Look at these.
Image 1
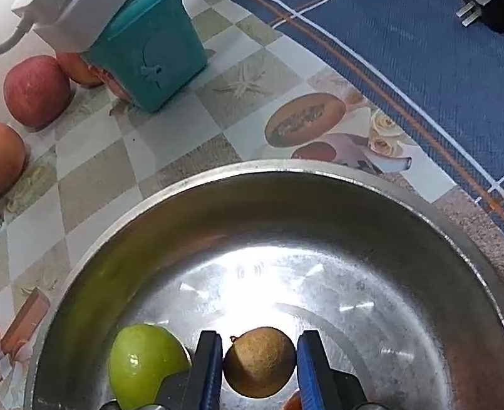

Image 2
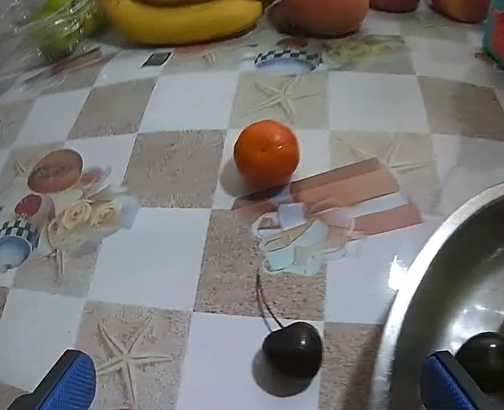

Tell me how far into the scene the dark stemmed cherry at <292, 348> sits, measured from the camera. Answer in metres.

0.155 metres.

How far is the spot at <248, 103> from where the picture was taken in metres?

Roughly 0.266 metres.

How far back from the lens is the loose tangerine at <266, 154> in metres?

0.204 metres or so.

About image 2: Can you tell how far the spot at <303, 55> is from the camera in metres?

Roughly 0.289 metres.

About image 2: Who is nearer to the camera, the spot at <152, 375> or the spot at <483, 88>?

The spot at <152, 375> is nearer.

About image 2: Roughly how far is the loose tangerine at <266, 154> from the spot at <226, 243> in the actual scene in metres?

Best guess: 0.053 metres.

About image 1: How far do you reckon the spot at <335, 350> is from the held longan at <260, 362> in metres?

Estimated: 0.058 metres.

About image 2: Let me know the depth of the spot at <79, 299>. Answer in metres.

Its depth is about 0.204 metres.

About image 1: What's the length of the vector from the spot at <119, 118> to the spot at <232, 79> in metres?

Straight line: 0.103 metres.

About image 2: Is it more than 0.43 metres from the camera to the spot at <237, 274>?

no

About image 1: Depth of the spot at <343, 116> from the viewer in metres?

It's 0.227 metres away.

